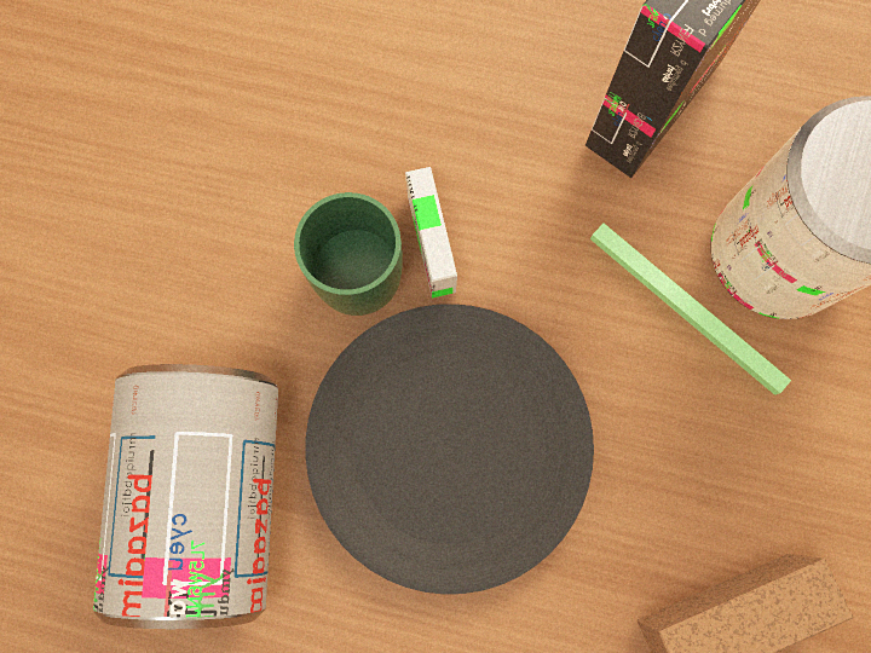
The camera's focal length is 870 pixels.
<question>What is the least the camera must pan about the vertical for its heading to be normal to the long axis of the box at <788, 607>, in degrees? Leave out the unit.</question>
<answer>22</answer>
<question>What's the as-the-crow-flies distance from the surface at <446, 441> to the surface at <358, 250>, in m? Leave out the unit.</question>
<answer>0.109</answer>
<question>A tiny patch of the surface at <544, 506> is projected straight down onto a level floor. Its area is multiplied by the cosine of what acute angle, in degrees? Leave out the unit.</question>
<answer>21</answer>
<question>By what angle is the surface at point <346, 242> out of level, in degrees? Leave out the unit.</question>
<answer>0</answer>
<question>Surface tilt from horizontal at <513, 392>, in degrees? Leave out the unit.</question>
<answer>0</answer>
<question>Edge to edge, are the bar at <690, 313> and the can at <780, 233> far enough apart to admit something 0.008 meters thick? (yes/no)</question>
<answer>yes</answer>
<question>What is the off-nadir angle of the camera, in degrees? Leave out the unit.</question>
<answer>12</answer>
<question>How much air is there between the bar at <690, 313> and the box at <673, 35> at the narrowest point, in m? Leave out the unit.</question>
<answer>0.033</answer>
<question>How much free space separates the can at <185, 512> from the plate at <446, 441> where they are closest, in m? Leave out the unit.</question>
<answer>0.017</answer>
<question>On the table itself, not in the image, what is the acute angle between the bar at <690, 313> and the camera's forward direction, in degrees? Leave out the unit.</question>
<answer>48</answer>
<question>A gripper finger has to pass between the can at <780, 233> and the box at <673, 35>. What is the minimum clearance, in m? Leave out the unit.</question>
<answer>0.049</answer>
